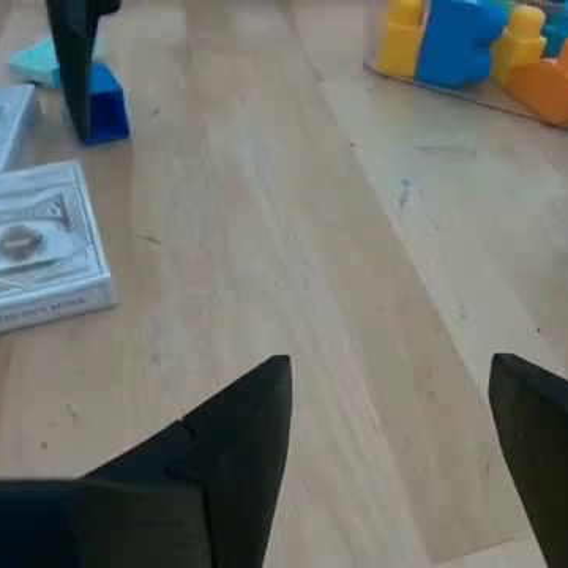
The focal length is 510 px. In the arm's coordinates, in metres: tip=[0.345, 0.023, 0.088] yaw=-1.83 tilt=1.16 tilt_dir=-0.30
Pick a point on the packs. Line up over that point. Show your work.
Packs: at (19, 254)
Spot straight below the gripper: (349, 533)
Offset right in the image ≈ -0.145 m
Offset up in the image ≈ 0.100 m
Image right, in the arm's axes = (cos(yaw), sin(yaw)) = (cos(-1.83), sin(-1.83)) = (-0.256, -0.967)
Image up, in the arm's axes = (-sin(yaw), cos(yaw)) = (0.967, -0.256)
Move = offset right × image right + offset up × image up = -0.145 × (-0.256, -0.967) + 0.100 × (0.967, -0.256) = (0.134, 0.115) m
Goal = tip + move = (0.345, 0.023) + (0.134, 0.115) = (0.479, 0.138) m
Length of the move = √(0.134² + 0.115²) = 0.177 m
Lined up to begin with (within 0.02 m)? 0.177 ≥ 0.02, so no
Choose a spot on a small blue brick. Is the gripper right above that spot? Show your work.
Small blue brick: at (104, 101)
Spot straight below the gripper: (349, 533)
Offset right in the image ≈ -0.147 m
Offset up in the image ≈ 0.225 m
Image right, in the arm's axes = (cos(yaw), sin(yaw)) = (cos(-1.83), sin(-1.83)) = (-0.256, -0.967)
Image up, in the arm's axes = (-sin(yaw), cos(yaw)) = (0.967, -0.256)
Move = offset right × image right + offset up × image up = -0.147 × (-0.256, -0.967) + 0.225 × (0.967, -0.256) = (0.255, 0.085) m
Goal = tip + move = (0.345, 0.023) + (0.255, 0.085) = (0.600, 0.108) m
Length of the move = √(0.255² + 0.085²) = 0.269 m
Lined up (within 0.02 m)? 0.269 ≥ 0.02, so no
